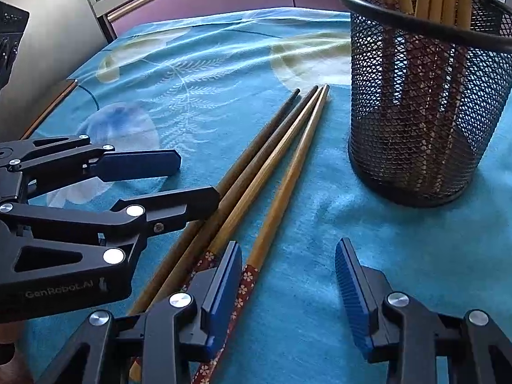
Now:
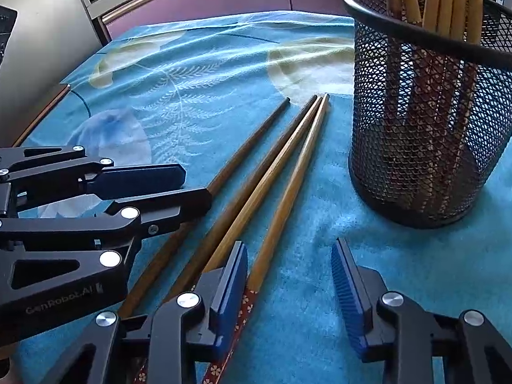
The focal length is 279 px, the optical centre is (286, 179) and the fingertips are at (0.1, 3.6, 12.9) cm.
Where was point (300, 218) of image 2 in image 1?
[301, 199]
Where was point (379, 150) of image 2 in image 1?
[375, 132]
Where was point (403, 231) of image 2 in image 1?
[399, 210]
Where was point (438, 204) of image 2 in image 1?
[433, 183]
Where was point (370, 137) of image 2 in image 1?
[367, 120]
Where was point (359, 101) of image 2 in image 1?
[357, 90]
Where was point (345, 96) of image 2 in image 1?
[344, 87]
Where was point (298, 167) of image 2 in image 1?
[298, 153]
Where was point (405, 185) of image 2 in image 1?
[401, 165]
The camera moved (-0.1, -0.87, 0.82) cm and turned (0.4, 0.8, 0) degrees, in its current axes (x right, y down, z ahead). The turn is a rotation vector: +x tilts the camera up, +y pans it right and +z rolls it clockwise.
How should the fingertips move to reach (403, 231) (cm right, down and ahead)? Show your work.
Match in image 1: (399, 210)
Lens distortion: too large to triangulate
Estimated depth ≈ 12.9 cm
Right of the camera ≈ 5.8 cm
Down from the camera ≈ 2.6 cm
From the fingertips = (right, down, depth) - fingertips = (5.8, 2.6, 12.9) - (0.1, 3.6, 12.9) = (5.7, -1.0, 0.0) cm
Between the fingers? no
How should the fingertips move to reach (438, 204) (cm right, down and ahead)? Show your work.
Match in image 1: (433, 183)
Lens distortion: too large to triangulate
Estimated depth ≈ 11.8 cm
Right of the camera ≈ 7.2 cm
Down from the camera ≈ 1.2 cm
From the fingertips = (right, down, depth) - fingertips = (7.2, 1.2, 11.8) - (0.1, 3.6, 12.9) = (7.1, -2.4, -1.1) cm
Between the fingers? no
